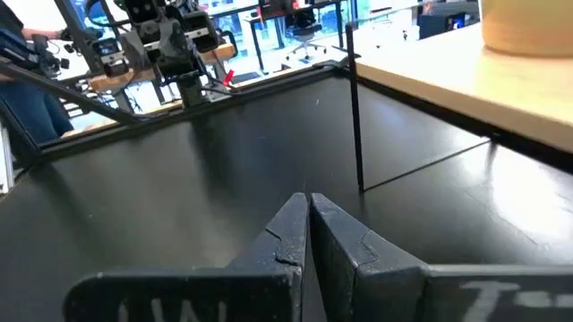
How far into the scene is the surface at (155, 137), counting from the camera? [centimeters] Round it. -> 62 centimeters
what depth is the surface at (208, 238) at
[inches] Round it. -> 12 inches
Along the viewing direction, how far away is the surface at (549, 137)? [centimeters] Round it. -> 12 centimeters
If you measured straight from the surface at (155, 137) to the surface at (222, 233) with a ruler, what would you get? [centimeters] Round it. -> 39 centimeters
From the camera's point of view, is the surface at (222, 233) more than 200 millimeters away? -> yes
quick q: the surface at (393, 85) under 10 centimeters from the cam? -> no
